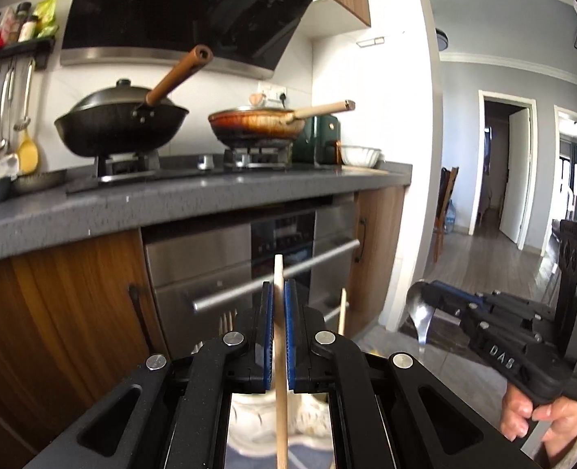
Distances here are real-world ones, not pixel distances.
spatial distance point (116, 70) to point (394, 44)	1.160 metres
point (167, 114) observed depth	0.441 metres
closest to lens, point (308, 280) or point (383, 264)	point (308, 280)
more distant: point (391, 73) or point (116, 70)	point (391, 73)
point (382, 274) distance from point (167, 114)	1.009 metres
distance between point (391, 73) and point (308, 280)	0.985 metres
